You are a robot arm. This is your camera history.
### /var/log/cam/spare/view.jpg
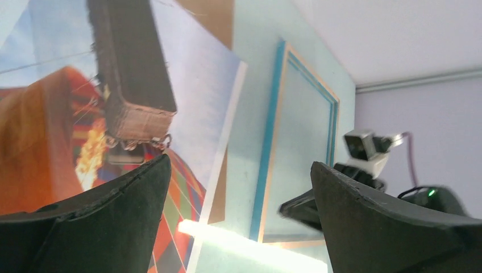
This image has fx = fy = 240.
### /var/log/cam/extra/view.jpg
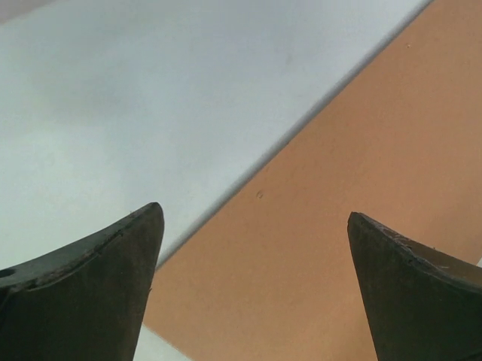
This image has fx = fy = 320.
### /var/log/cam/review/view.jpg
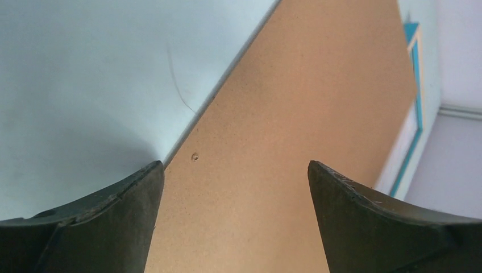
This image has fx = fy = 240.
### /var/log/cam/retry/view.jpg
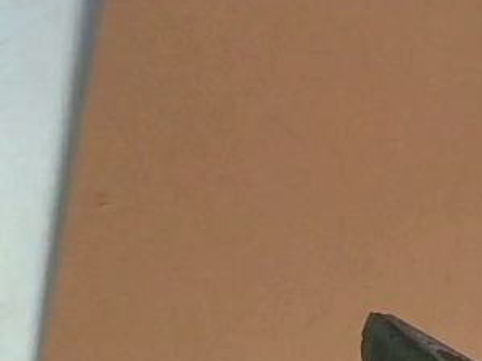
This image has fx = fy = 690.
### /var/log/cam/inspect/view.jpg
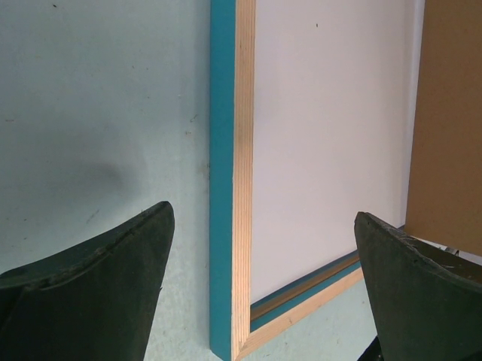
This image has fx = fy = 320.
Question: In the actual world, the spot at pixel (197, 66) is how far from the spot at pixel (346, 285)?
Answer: approx. 0.229 m

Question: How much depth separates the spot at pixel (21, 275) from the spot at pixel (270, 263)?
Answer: approx. 0.160 m

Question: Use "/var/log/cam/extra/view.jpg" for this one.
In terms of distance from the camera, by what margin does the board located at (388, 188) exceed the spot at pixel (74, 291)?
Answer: approx. 0.209 m

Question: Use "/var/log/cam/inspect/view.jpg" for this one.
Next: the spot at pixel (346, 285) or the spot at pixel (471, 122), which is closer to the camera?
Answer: the spot at pixel (346, 285)

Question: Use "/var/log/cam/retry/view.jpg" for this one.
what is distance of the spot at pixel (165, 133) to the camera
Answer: approx. 0.274 m

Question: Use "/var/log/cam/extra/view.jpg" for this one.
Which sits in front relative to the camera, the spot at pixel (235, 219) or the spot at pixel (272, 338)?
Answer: the spot at pixel (235, 219)

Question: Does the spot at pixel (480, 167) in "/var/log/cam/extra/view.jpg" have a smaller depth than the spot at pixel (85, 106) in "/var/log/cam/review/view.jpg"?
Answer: no

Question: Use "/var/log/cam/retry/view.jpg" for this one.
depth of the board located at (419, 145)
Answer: approx. 0.308 m

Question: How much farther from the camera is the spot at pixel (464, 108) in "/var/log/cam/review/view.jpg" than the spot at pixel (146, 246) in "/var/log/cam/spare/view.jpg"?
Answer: 0.612 m

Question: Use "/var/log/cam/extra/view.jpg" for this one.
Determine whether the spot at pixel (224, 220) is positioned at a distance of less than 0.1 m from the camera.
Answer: no

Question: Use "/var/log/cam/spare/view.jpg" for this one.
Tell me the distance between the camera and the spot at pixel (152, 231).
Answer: approx. 0.122 m

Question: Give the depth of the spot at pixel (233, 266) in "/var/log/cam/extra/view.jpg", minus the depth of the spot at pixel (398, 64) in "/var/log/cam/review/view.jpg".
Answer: -0.152 m

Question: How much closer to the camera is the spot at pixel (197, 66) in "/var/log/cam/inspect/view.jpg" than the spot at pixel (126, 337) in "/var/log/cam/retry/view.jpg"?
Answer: 0.094 m

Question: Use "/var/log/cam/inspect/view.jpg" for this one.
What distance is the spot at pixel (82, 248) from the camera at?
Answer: approx. 0.100 m

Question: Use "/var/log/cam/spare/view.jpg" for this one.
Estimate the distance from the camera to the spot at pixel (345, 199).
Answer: approx. 0.100 m

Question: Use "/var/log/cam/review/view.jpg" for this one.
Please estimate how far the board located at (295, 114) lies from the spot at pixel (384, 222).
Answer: approx. 0.163 m

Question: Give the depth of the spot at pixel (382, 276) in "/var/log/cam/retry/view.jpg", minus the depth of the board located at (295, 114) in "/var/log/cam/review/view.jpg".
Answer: 0.077 m

